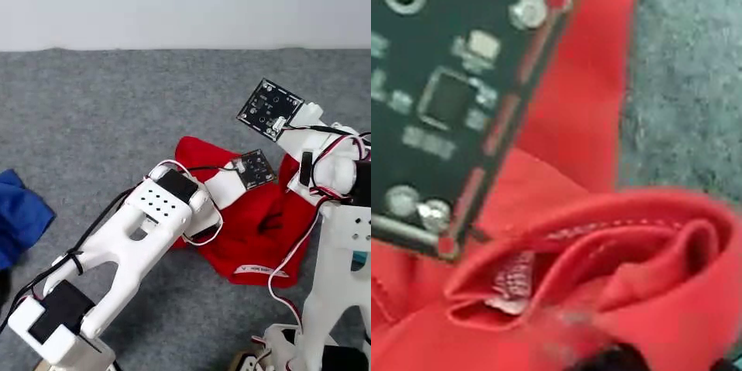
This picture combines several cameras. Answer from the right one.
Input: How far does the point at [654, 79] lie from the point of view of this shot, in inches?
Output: Estimated at 12.1 in.
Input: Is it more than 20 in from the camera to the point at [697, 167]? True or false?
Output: false
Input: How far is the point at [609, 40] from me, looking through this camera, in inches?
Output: That's 11.2 in.
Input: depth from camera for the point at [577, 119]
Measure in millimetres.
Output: Roughly 282 mm.
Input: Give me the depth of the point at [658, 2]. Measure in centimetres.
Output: Looks like 30.6 cm.
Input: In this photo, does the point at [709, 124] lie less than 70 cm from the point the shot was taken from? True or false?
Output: true
